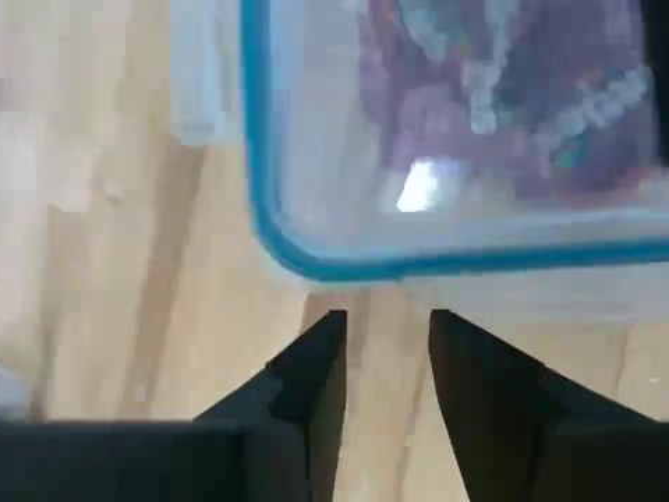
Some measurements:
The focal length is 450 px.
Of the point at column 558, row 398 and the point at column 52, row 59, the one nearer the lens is the point at column 558, row 398.
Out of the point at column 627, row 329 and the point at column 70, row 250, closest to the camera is the point at column 627, row 329.
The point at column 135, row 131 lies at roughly 272 millimetres from the camera.
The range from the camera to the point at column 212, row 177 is 253 millimetres.
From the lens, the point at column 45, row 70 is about 298 millimetres away.
